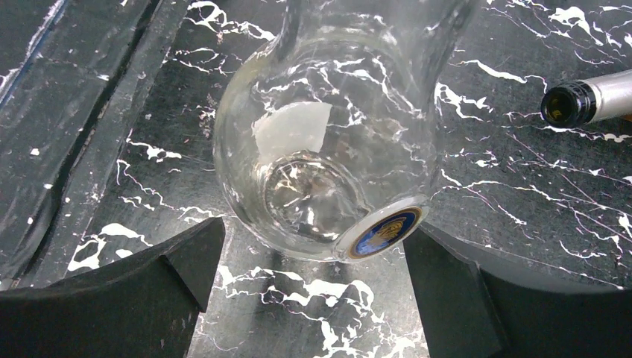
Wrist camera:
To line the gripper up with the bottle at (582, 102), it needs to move 15.9 cm to the right.
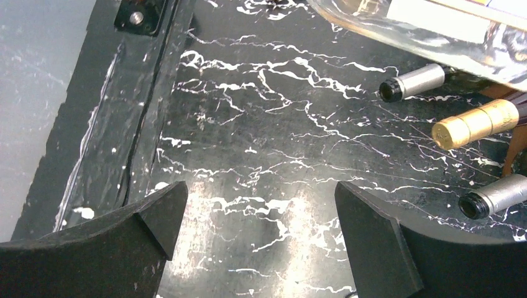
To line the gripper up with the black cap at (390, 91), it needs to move 15.1 cm to the right.
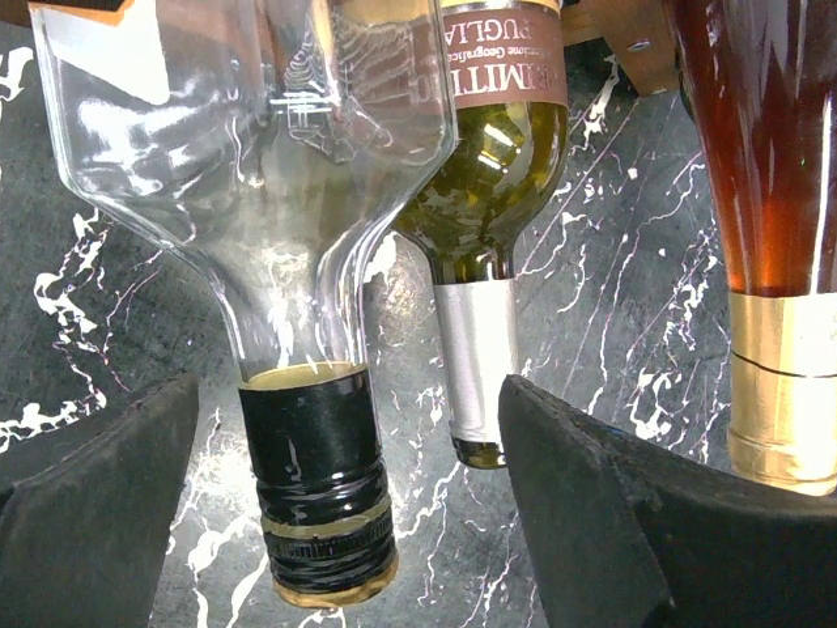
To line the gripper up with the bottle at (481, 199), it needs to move 4.3 cm to the right.
